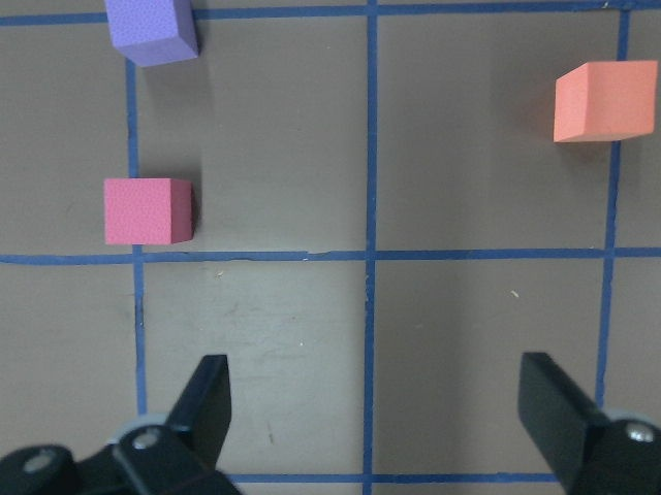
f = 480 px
Can you estimate how far the surface at <512, 17> is from the pinkish-red block located at <148, 211>, in mm? 391 mm
Please tell me the depth of the purple block as seen from the camera. Answer in mm. 412 mm
